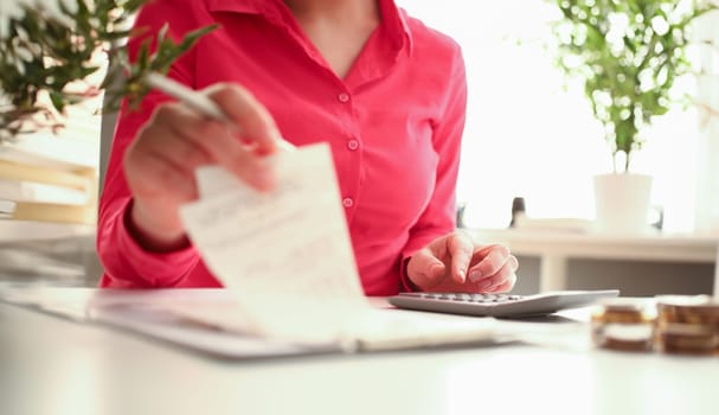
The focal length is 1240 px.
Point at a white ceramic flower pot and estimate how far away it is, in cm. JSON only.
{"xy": [622, 203], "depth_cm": 235.4}
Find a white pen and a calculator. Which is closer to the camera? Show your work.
White pen: pixel (197, 101), depth: about 80.5 cm
Calculator: pixel (500, 301), depth: about 102.1 cm
Comparison: 80.5 < 102.1
Closer: white pen
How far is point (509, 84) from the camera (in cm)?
307.4
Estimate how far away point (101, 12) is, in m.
0.81
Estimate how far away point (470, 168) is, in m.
3.17
